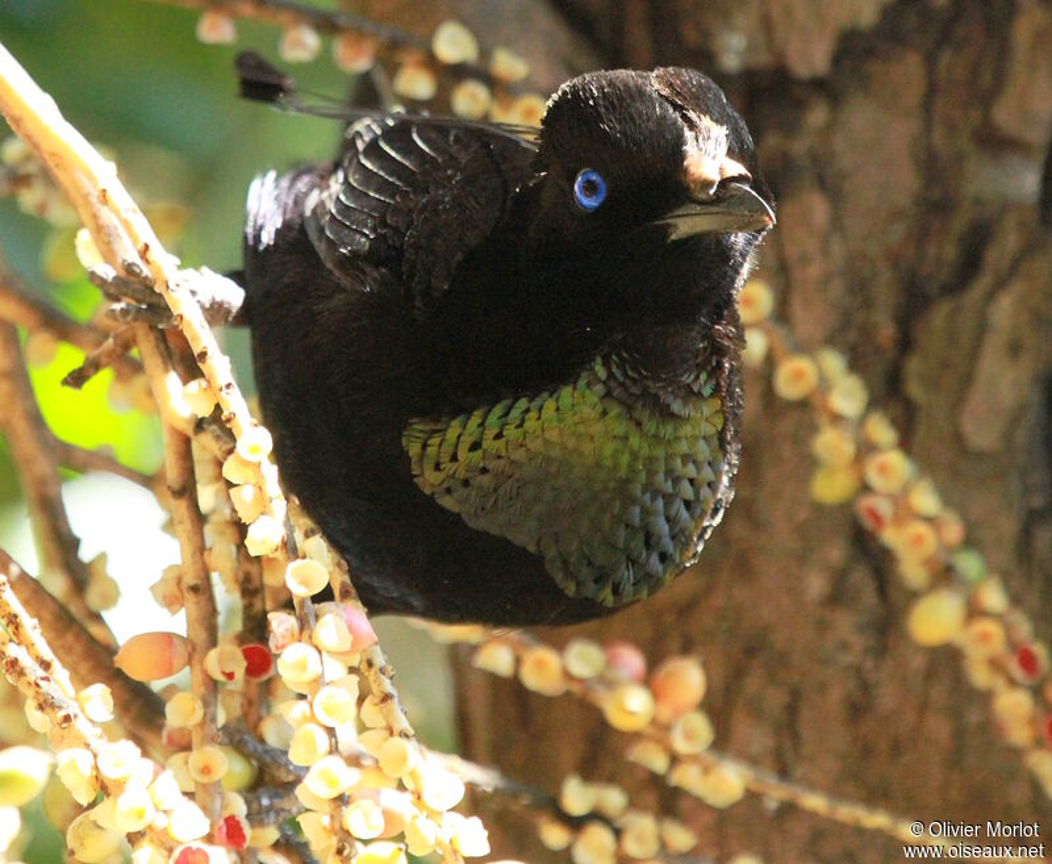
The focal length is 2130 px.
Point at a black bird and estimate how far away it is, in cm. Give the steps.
Location: (510, 345)
Endpoints: (372, 609), (660, 69)
Span in pixels = √((660 − 372)² + (609 − 69)²) = 612 px
Real span ≈ 11.5 cm
Distance = focal length × real span / span in pixels = 2130 × 11.5 / 612 = 40.0 cm
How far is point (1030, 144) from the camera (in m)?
0.504
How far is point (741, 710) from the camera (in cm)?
51.3
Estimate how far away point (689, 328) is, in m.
0.395
